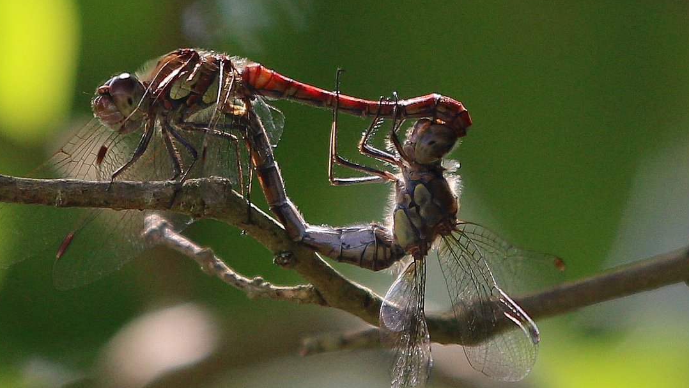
**Okay, the blurred green leaf located at <13, 23> versus the thin twig located at <222, 268>: which one's closer to the camera?
[A] the blurred green leaf [B] the thin twig**
[B] the thin twig

**How long would a straight line from the dragonfly located at <156, 148> to the thin twig located at <222, 268> be?
[A] 2.2 cm [B] 1.0 cm**
[A] 2.2 cm

**Give the depth of the dragonfly located at <156, 148> relative to the camera.
[A] 24.9 cm [B] 47.7 cm [C] 13.0 cm [D] 6.8 cm**
[C] 13.0 cm

**In terms of depth, which comes first from the camera: point <107, 309> or the brown dragonfly located at <410, 249>?
[A] point <107, 309> [B] the brown dragonfly located at <410, 249>**
[B] the brown dragonfly located at <410, 249>

